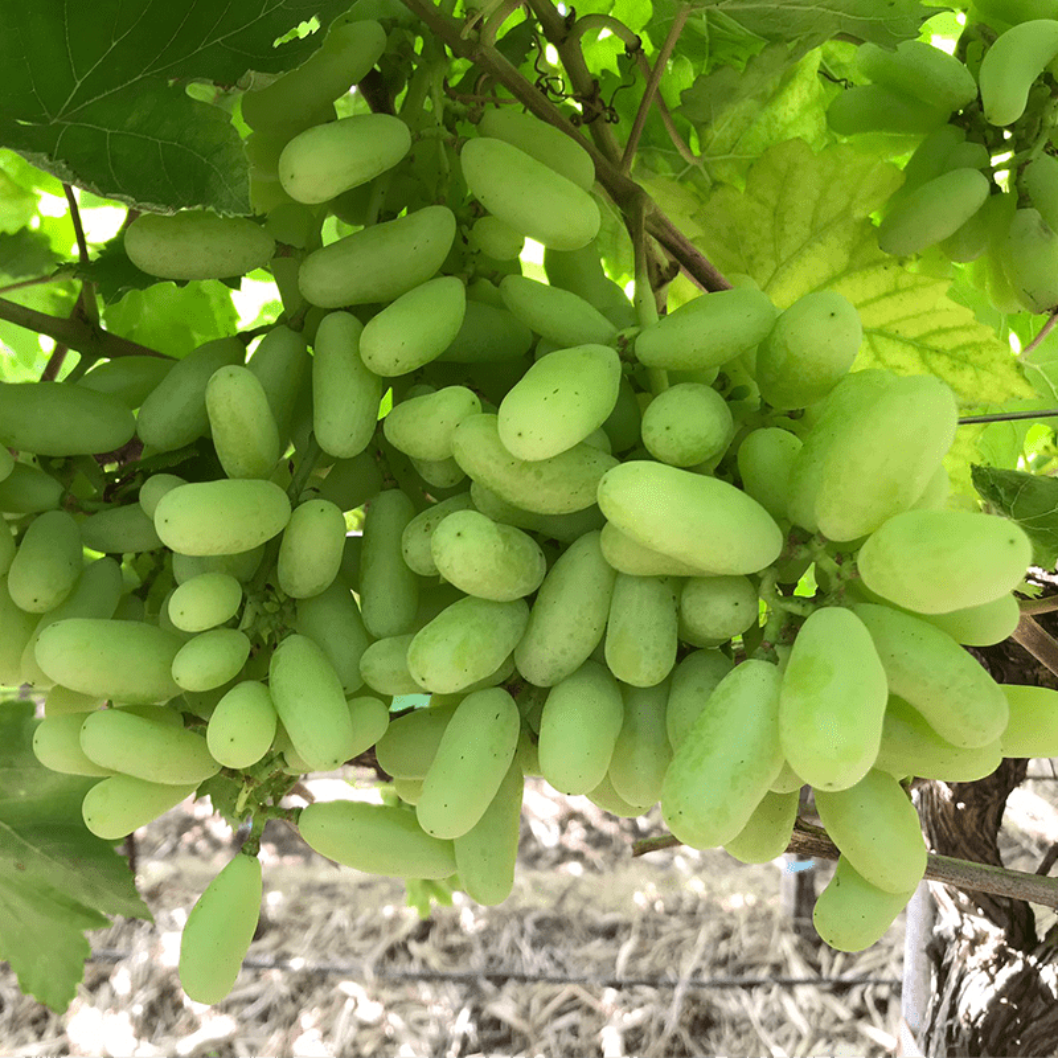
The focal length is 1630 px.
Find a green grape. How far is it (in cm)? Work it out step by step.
Position in the image: (725, 758)
Edge pixels: (689, 844), (766, 661)
Apparent size = √((766 - 689)² + (844 - 661)²) = 199 px
Physical size ≈ 3.1 cm
Depth = focal length × physical size / apparent size = 1630 × 3.1 / 199 = 25.4 cm
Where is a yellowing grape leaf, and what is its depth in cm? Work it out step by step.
Position in the image: (848, 259)
Edge pixels: (747, 180), (1017, 397)
Apparent size = √((1017 - 747)² + (397 - 180)²) = 346 px
Physical size ≈ 8.1 cm
Depth = focal length × physical size / apparent size = 1630 × 8.1 / 346 = 38.2 cm
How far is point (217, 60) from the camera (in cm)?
30.5
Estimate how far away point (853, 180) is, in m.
0.37
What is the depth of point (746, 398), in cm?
29.6
